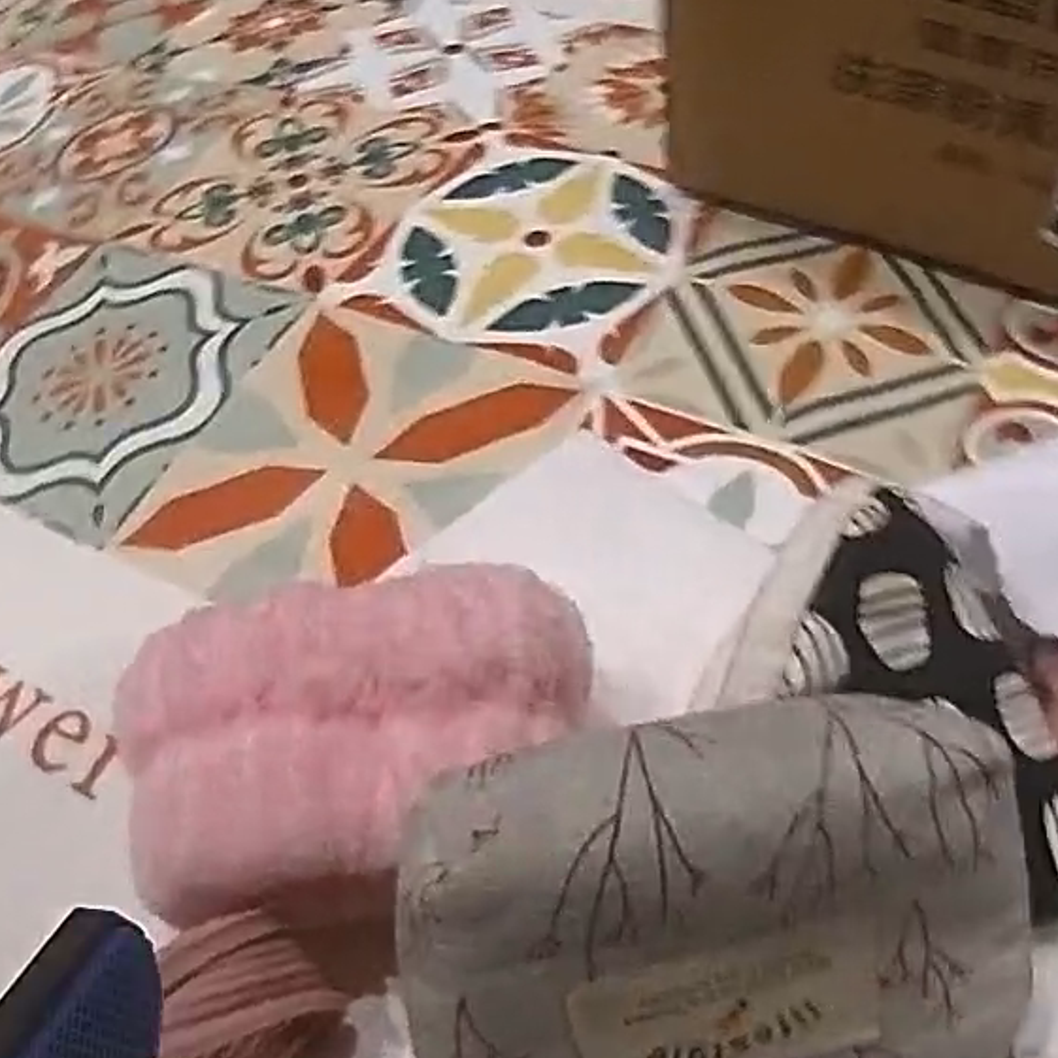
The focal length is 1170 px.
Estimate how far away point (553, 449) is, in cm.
27.8
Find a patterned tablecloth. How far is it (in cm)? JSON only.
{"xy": [166, 334], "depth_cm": 31.1}
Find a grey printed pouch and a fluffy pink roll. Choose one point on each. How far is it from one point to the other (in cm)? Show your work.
Grey printed pouch: at (713, 966), depth ≈ 16.2 cm
Fluffy pink roll: at (346, 759), depth ≈ 18.0 cm
Difference across the image ≈ 6.4 cm
Depth difference = 18.0 − 16.2 = 1.8 cm
Total distance = √(difference across the image² + depth difference²) = √(6.4² + 1.8²) = 6.6 cm
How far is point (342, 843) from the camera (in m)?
0.177
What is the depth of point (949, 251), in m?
0.312
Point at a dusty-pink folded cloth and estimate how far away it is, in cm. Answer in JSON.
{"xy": [236, 1023], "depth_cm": 16.6}
